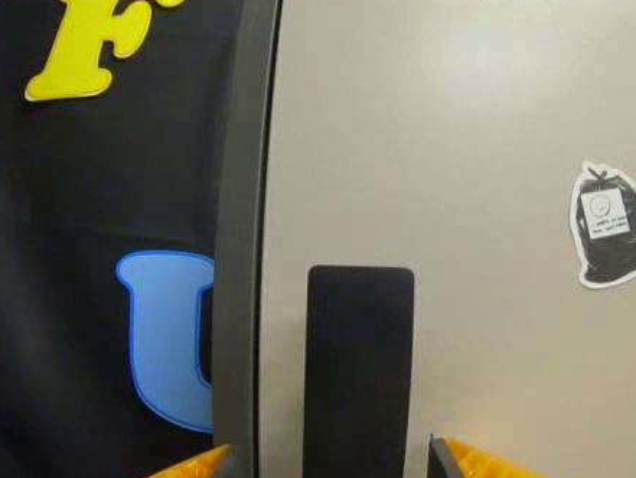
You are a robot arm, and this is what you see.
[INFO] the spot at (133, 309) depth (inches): 24.8
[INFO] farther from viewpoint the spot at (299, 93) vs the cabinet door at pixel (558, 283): spot at (299, 93)
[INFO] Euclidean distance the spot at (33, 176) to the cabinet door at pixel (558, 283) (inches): 30.3
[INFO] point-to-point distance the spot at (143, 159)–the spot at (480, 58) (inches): 24.1
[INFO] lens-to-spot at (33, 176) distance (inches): 26.0
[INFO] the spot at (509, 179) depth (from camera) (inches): 6.1
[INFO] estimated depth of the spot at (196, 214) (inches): 25.9
